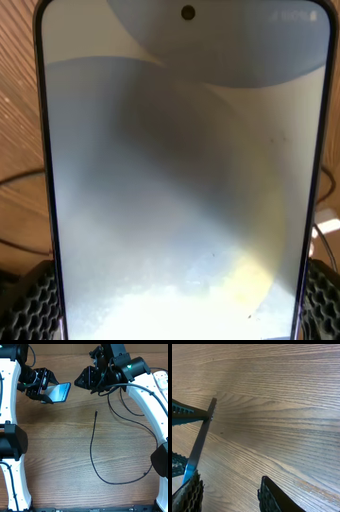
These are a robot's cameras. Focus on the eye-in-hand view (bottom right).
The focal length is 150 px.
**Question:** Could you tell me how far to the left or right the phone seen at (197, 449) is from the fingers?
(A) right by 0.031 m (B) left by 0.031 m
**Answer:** B

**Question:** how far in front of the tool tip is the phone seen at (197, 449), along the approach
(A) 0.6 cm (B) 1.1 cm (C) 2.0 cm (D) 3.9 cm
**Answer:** D

